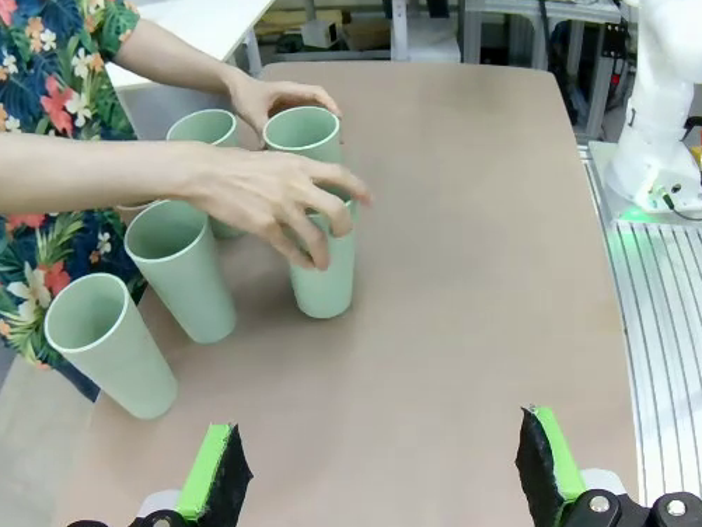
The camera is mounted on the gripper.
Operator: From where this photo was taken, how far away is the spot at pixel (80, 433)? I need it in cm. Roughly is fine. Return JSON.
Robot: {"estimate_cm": 148}
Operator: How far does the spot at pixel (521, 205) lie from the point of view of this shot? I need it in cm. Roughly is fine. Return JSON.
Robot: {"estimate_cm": 69}
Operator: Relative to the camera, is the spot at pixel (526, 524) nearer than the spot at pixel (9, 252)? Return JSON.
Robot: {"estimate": true}
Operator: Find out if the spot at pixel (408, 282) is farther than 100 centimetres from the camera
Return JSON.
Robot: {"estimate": false}
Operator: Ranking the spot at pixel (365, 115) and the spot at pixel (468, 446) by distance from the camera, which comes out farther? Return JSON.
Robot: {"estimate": "spot at pixel (365, 115)"}
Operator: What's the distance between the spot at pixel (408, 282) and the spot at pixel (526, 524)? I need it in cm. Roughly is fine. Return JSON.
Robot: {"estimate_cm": 31}
